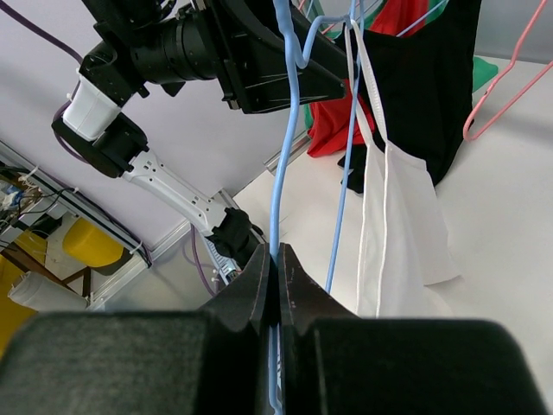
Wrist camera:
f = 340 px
distance from camera to the surface at column 411, row 139?
A) 145.8cm
B) 92.5cm
C) 58.7cm
C
Give the 3D distance separating the surface at column 221, row 269 and the surface at column 263, row 173.
A) 31.2cm
B) 16.8cm
A
Find how much deeper the surface at column 263, row 173 is than the surface at column 32, row 22 in this image.
A) 28.0cm
B) 39.6cm
C) 79.5cm
D) 56.1cm
B
Based on this photo, what's the distance between the surface at column 417, row 211 and the surface at column 411, row 139?
A) 118.0cm
B) 26.6cm
C) 248.5cm
D) 56.0cm
B
